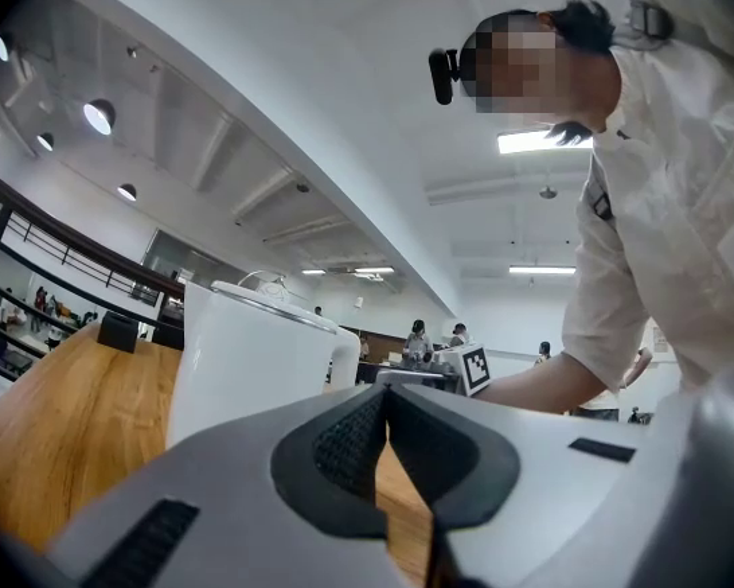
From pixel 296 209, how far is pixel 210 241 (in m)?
2.850

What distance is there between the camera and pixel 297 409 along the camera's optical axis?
0.251 feet

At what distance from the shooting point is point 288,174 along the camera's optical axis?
336.9cm

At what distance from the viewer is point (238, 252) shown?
5.570m

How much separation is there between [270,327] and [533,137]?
218.5cm

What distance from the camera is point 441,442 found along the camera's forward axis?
0.224 feet

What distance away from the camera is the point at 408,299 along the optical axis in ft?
17.918

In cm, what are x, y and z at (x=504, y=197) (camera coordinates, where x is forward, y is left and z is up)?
(240.0, -199.4, 140.6)

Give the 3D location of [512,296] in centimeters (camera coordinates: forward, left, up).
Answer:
(411.2, -341.6, -8.8)

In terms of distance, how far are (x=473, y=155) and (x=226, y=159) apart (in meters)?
4.653

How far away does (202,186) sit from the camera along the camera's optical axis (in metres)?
4.216

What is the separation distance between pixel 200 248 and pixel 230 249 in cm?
85.5

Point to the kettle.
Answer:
(252, 362)

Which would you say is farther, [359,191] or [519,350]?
[519,350]

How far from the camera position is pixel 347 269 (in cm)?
561.4

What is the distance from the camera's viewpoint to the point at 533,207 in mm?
2499

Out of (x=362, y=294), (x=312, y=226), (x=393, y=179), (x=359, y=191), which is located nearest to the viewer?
(x=359, y=191)
